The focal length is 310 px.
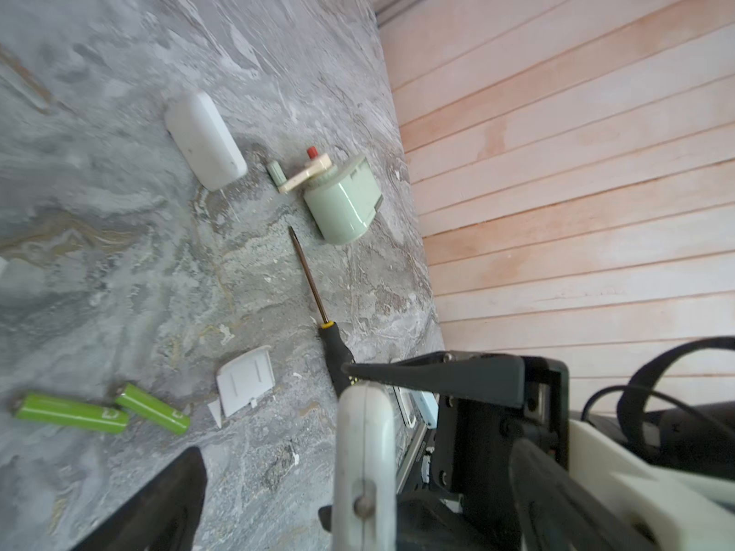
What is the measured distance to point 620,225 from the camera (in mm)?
590

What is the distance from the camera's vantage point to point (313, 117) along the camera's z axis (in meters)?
0.370

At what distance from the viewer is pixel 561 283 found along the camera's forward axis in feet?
2.121

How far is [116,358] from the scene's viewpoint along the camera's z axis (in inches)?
6.34

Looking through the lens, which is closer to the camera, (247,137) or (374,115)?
(247,137)

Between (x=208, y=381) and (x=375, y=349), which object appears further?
(x=375, y=349)

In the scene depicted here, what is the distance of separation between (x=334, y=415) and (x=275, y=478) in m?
0.088

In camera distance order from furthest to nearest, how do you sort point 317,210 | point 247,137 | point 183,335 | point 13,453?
point 317,210 > point 247,137 > point 183,335 > point 13,453

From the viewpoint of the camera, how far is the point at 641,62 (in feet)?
1.766

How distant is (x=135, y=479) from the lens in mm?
160

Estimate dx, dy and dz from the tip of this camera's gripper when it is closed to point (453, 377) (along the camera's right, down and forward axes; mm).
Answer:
(42, -11, 44)

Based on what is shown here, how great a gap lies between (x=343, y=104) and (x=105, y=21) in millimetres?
300

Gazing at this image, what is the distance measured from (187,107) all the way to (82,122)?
2.17 inches

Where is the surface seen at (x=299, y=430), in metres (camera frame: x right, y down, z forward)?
(-0.061, 0.129, 0.270)

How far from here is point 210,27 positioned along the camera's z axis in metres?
0.254

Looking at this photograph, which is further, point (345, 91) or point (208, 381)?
point (345, 91)

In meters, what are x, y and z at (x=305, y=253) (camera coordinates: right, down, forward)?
(-0.065, -0.020, 0.317)

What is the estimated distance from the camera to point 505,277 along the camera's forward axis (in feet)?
2.256

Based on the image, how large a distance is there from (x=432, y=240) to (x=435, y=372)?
61.9 cm

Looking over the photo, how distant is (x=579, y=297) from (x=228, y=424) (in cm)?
67.8

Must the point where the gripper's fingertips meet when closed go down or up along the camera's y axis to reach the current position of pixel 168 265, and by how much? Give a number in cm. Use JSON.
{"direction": "up", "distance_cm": 5.9}

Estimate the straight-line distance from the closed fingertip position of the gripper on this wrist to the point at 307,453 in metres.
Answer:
0.213

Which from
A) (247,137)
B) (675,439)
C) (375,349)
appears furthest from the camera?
(375,349)

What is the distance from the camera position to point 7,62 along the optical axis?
14.3 centimetres

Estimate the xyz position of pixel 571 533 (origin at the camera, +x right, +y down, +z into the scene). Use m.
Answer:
(0.045, 0.053, 0.068)

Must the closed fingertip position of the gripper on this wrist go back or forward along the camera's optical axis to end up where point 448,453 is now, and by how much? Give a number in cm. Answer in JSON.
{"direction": "forward", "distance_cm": 8.3}

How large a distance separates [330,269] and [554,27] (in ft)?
1.952
